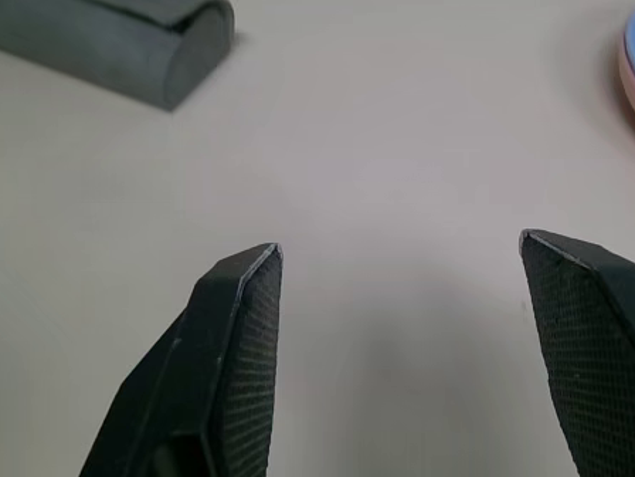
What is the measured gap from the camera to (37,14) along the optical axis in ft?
0.835

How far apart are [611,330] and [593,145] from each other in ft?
0.730

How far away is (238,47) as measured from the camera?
293mm

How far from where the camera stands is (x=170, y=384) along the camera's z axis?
0.209ft

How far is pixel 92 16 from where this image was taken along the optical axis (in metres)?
0.247

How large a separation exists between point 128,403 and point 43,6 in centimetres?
24.7

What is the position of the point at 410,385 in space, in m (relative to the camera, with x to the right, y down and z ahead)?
(0.024, 0.038, 0.143)

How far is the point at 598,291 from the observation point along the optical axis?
0.070m

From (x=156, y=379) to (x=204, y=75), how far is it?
0.232 m

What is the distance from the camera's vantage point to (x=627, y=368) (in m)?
0.063

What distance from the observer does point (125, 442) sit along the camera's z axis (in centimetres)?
6.0

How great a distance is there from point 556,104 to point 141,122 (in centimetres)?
20.1

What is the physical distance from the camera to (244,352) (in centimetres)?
7.1

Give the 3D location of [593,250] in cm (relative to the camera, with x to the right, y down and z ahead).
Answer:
(4.1, 0.2, 8.2)

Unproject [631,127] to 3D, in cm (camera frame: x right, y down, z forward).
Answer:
(15.7, -5.5, 27.0)

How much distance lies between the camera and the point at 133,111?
0.256 meters

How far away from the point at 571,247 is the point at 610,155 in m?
0.202
